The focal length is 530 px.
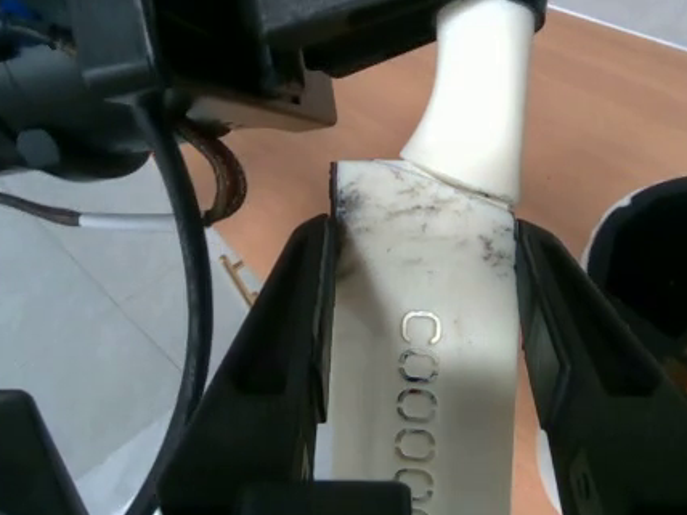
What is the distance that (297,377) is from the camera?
3.30 inches

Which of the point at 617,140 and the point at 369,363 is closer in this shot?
the point at 369,363

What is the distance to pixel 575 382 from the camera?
8.1cm

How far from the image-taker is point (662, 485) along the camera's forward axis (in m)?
0.066

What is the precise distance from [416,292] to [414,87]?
675mm

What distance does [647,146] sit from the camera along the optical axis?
562mm

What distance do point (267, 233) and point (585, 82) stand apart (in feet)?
1.472

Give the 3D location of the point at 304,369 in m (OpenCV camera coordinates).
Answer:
(-0.006, 0.018, 0.085)

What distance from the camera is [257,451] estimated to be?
73 mm

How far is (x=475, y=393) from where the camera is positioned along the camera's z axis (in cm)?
11.1

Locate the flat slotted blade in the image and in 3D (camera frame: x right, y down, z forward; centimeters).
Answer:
(426, 315), at (1.8, 1.2, 11.4)

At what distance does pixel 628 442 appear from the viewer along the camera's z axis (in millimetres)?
71

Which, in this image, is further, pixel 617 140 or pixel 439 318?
pixel 617 140

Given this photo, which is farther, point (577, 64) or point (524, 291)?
point (577, 64)

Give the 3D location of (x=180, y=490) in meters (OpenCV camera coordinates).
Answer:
(-0.020, 0.029, 0.069)

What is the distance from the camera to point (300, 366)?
0.281ft

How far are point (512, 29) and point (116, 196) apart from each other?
3.434 feet
